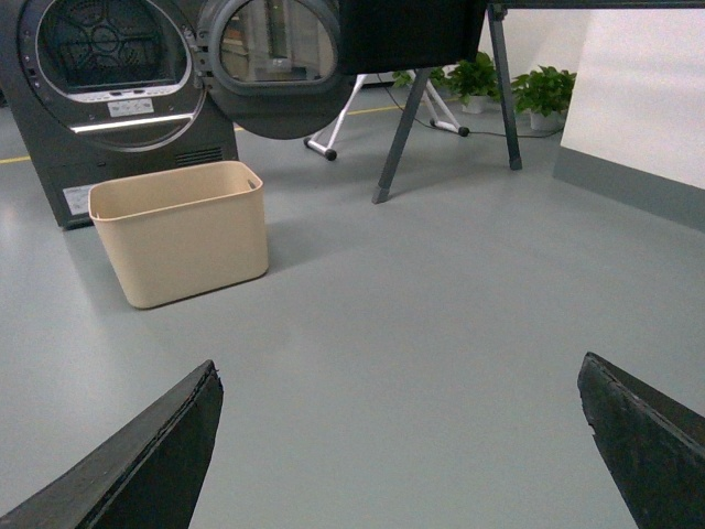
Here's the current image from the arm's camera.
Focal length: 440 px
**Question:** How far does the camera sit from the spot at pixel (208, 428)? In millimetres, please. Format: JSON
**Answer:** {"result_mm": 93}

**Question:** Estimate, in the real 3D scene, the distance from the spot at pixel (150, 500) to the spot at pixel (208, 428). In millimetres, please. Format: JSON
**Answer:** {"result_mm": 21}

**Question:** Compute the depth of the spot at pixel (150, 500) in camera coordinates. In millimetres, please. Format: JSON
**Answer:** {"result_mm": 73}

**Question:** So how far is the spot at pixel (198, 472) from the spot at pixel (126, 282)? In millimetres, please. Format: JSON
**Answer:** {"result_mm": 1004}

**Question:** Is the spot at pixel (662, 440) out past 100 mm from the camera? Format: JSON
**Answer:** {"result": false}

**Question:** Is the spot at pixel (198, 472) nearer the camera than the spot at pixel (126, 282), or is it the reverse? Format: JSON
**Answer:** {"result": "spot at pixel (198, 472)"}

